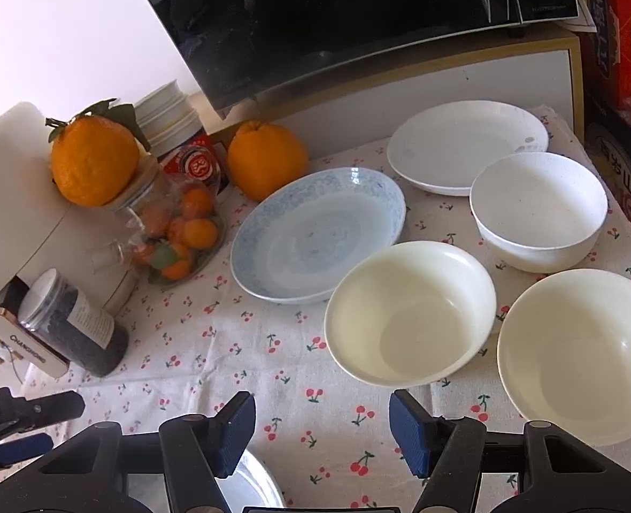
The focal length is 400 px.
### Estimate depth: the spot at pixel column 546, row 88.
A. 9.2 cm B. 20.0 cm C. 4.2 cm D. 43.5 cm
D

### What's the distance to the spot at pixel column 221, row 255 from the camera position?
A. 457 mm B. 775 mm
A

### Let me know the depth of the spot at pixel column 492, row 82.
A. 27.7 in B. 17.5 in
B

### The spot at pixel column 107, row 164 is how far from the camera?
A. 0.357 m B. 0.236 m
A

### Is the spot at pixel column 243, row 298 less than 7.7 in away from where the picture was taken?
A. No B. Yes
A

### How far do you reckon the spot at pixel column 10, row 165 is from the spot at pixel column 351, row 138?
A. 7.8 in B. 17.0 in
B

